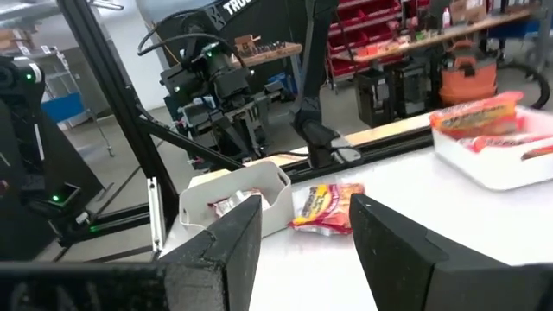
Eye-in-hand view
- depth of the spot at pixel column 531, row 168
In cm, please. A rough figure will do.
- Close to 42 cm.
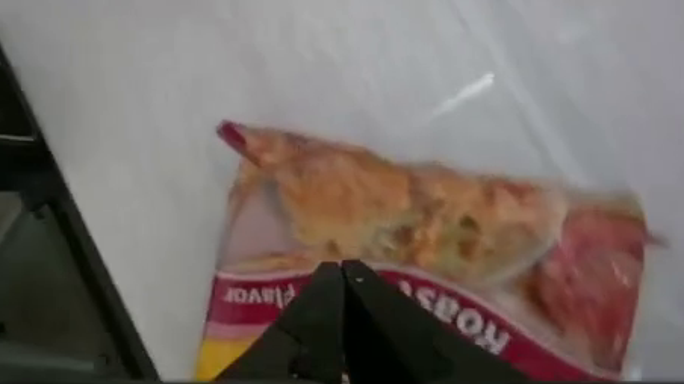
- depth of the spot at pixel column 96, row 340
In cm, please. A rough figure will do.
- Close to 20 cm.
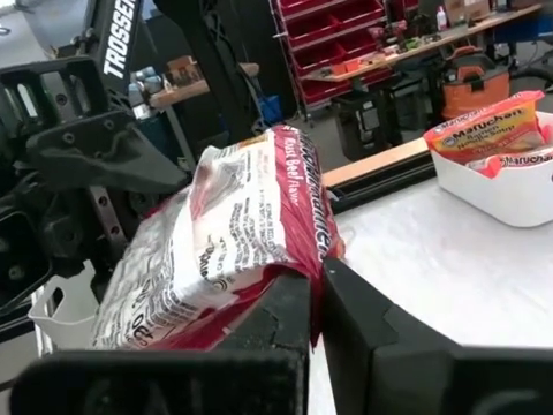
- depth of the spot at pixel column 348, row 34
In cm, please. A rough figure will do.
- Close to 370 cm.
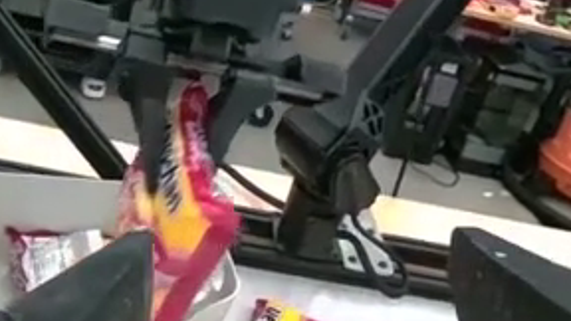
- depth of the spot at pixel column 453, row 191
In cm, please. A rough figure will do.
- Close to 281 cm.
